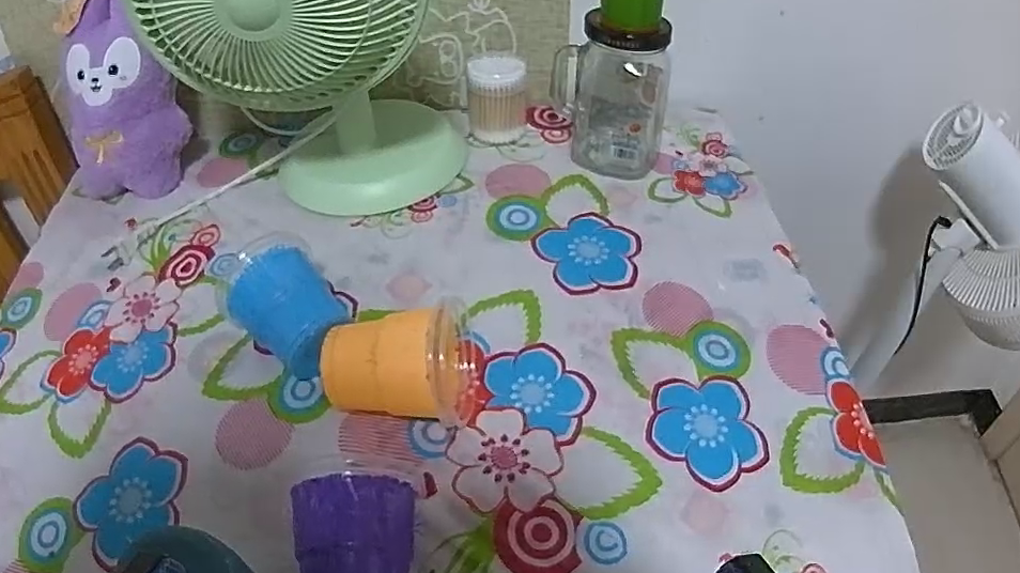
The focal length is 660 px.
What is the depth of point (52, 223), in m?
0.596
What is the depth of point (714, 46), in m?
0.589
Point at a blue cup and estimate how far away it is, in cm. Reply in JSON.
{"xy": [282, 305], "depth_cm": 41.3}
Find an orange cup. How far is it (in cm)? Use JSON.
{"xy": [395, 357], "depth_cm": 37.3}
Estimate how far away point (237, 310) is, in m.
0.427
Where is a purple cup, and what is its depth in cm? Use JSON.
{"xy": [352, 554], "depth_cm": 30.2}
